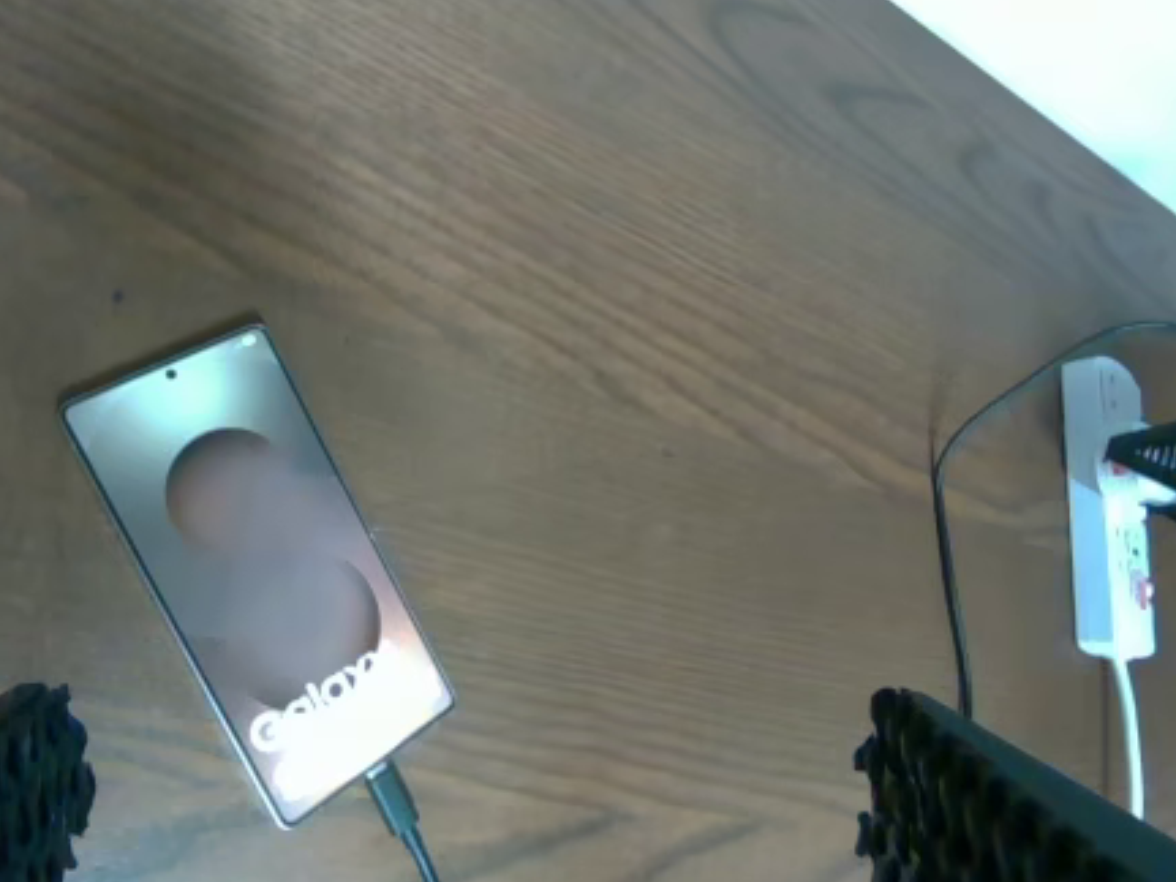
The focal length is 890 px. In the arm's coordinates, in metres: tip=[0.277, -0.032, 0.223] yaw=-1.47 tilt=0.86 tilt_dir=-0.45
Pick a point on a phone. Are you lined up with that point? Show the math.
Phone: pixel (200, 447)
Where the gripper would land if it went straight down: (118, 672)
Offset right in the image: about 0.018 m
Offset up in the image: about 0.076 m
Image right, in the arm's axes = (cos(yaw), sin(yaw)) = (cos(-1.47), sin(-1.47)) = (0.101, -0.995)
Image up, in the arm's axes = (-sin(yaw), cos(yaw)) = (0.995, 0.101)
Move = offset right * image right + offset up * image up = 0.018 * (0.101, -0.995) + 0.076 * (0.995, 0.101) = (0.077, -0.010) m
New position = tip + move = (0.277, -0.032) + (0.077, -0.010) = (0.354, -0.042) m
Distance to move = sqrt(0.077^2 + (-0.010)^2) = 0.078 m
Lined up (within 0.02 m)? 0.078 >= 0.02, so no
